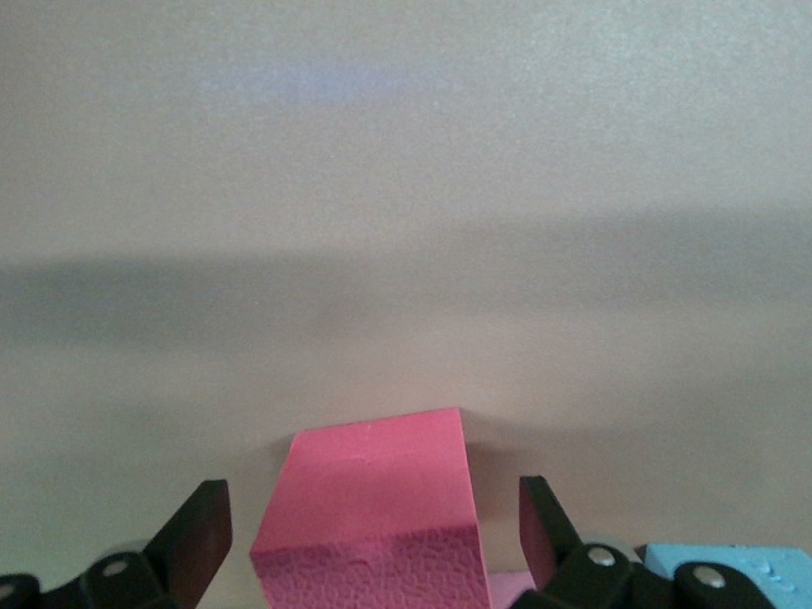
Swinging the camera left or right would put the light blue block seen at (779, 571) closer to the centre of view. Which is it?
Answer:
right
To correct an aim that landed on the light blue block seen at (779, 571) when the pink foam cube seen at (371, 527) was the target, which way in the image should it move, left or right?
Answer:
left
